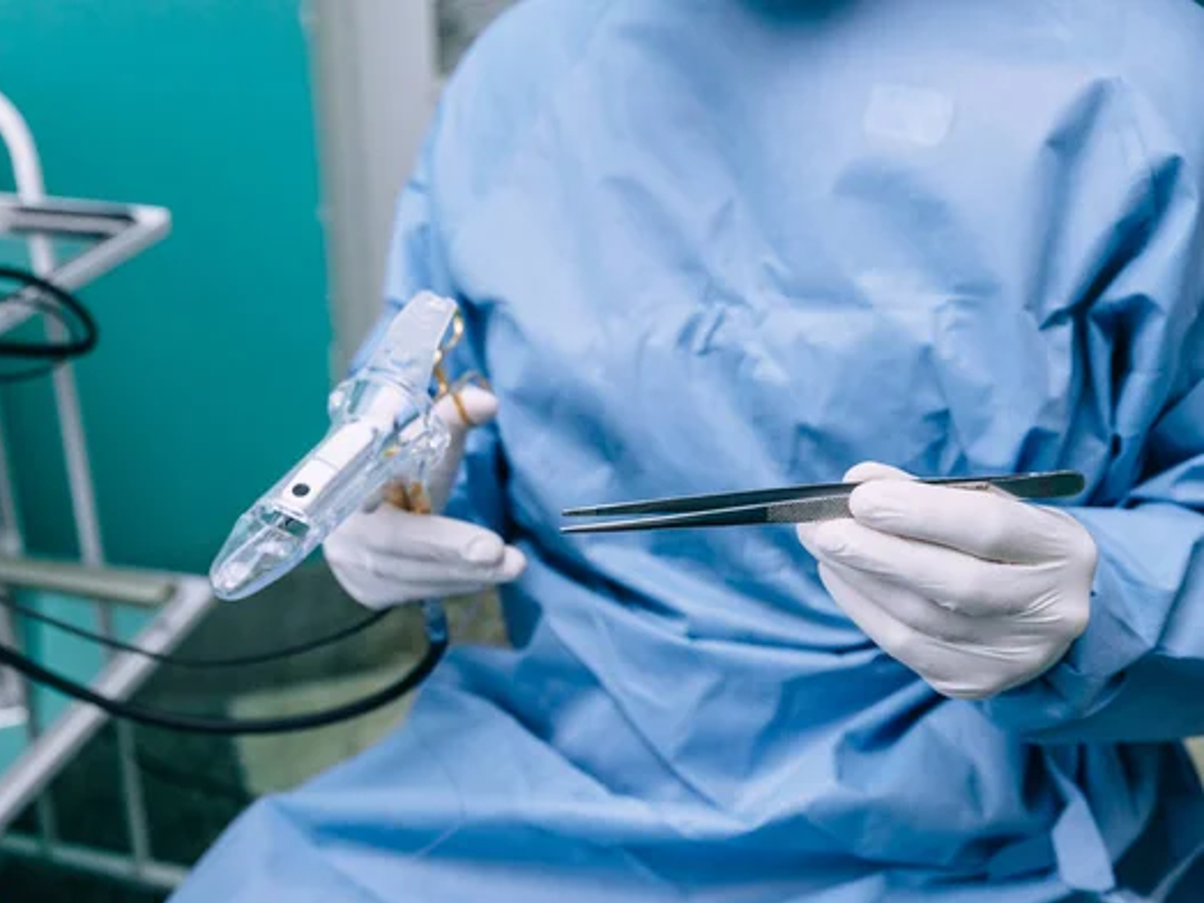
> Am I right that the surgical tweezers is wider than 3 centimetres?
No.
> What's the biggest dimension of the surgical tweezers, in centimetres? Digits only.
18.0
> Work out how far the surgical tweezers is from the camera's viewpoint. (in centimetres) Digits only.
61.0
